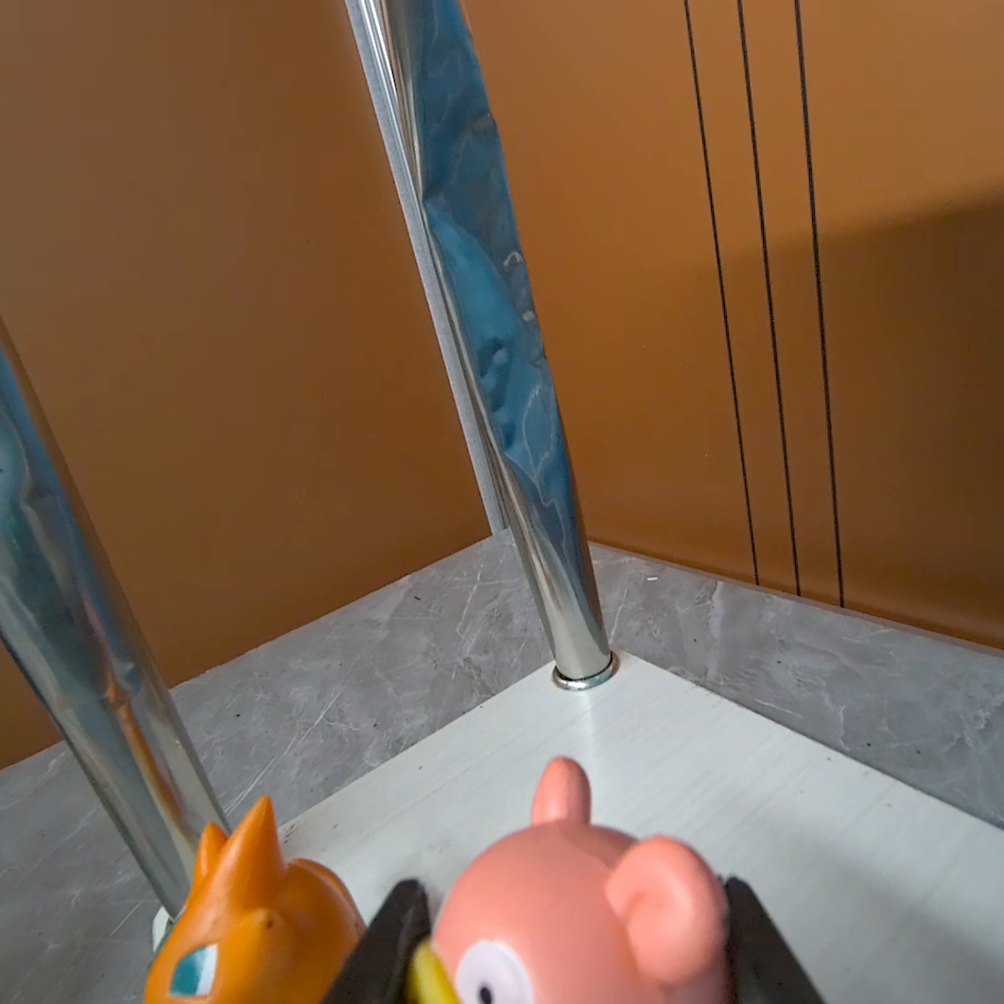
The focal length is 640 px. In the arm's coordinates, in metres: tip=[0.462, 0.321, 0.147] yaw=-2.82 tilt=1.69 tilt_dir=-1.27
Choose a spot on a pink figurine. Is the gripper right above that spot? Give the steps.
Pink figurine: at (570, 986)
Spot straight below the gripper: (563, 911)
Error right in the image: about 0.004 m
Error up in the image: about -0.022 m
Image right, in the arm's axes = (cos(yaw), sin(yaw)) = (cos(-2.82), sin(-2.82)) = (-0.949, -0.316)
Image up, in the arm's axes = (-sin(yaw), cos(yaw)) = (0.316, -0.949)
Move = error right * image right + error up * image up = 0.004 * (-0.949, -0.316) + (-0.022) * (0.316, -0.949) = (-0.011, 0.020) m
Goal = tip + move = (0.462, 0.321) + (-0.011, 0.020) = (0.451, 0.341) m
Distance to move = sqrt((-0.011)^2 + 0.020^2) = 0.023 m
Lined up (within 0.02 m)? 0.023 >= 0.02, so no
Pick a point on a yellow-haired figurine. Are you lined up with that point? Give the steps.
Yellow-haired figurine: at (255, 951)
Spot straight below the gripper: (563, 911)
Error right in the image: about -0.063 m
Error up in the image: about 0.018 m (measured in the arm's xy plane; from this camera angle, the point appears below the landing spot)
Image right, in the arm's axes = (cos(yaw), sin(yaw)) = (cos(-2.82), sin(-2.82)) = (-0.949, -0.316)
Image up, in the arm's axes = (-sin(yaw), cos(yaw)) = (0.316, -0.949)
Move = error right * image right + error up * image up = -0.063 * (-0.949, -0.316) + 0.018 * (0.316, -0.949) = (0.065, 0.003) m
Goal = tip + move = (0.462, 0.321) + (0.065, 0.003) = (0.527, 0.324) m
Distance to move = sqrt(0.065^2 + 0.003^2) = 0.065 m
Lined up (within 0.02 m)? 0.065 >= 0.02, so no
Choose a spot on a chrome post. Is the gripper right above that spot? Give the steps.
Chrome post: at (97, 691)
Spot straight below the gripper: (563, 911)
Error right in the image: about -0.131 m
Error up in the image: about 0.086 m
Image right, in the arm's axes = (cos(yaw), sin(yaw)) = (cos(-2.82), sin(-2.82)) = (-0.949, -0.316)
Image up, in the arm's axes = (-sin(yaw), cos(yaw)) = (0.316, -0.949)
Move = error right * image right + error up * image up = -0.131 * (-0.949, -0.316) + 0.086 * (0.316, -0.949) = (0.151, -0.040) m
Goal = tip + move = (0.462, 0.321) + (0.151, -0.040) = (0.613, 0.281) m
Distance to move = sqrt(0.151^2 + (-0.040)^2) = 0.156 m
Lined up (within 0.02 m)? 0.156 >= 0.02, so no
